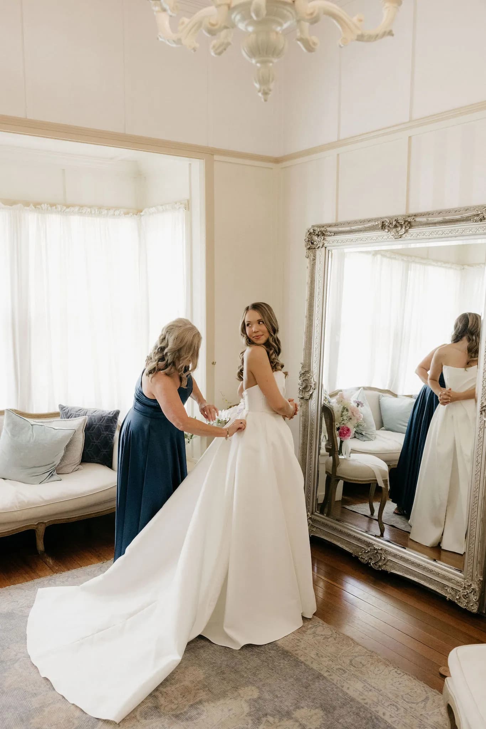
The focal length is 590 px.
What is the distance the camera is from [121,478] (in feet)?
10.4

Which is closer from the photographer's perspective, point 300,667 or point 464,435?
point 300,667

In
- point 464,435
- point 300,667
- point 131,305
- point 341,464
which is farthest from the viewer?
point 131,305

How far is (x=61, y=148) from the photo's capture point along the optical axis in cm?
438

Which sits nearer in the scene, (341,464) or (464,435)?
(464,435)

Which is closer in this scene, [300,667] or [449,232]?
[300,667]

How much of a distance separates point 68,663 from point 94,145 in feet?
9.59

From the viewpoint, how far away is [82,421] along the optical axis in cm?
426

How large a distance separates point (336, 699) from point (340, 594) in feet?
3.09

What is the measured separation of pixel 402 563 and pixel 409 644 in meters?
0.65

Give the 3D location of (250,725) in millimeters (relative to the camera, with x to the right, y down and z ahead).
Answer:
(29, 1404, 2297)

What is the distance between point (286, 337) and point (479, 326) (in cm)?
173

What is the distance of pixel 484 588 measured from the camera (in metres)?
3.08

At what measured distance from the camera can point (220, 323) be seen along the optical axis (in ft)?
14.4

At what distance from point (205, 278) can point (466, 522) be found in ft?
7.72

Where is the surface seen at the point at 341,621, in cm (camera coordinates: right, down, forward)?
(51, 133, 306)

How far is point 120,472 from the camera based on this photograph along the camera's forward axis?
124 inches

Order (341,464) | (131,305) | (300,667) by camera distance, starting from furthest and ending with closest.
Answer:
(131,305) → (341,464) → (300,667)

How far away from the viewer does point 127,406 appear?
5176mm

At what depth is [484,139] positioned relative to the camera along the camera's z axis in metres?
3.06

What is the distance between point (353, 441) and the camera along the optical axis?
3.81 m

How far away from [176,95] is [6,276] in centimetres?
186

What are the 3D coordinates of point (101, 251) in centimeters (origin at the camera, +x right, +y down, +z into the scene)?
(-119, -95, 497)
